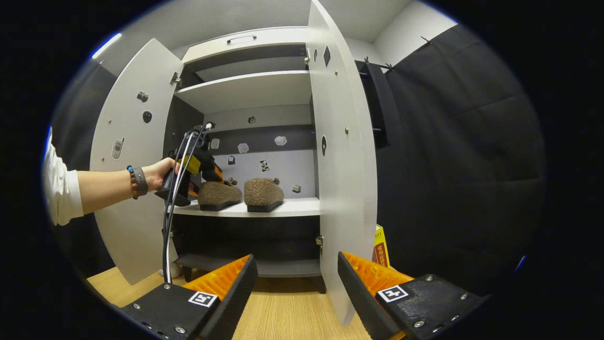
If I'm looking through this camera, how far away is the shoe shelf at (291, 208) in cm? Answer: 46.4
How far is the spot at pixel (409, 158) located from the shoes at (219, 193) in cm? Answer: 91.0
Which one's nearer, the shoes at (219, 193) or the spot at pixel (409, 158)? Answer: shoes at (219, 193)
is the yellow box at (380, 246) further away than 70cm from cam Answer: no
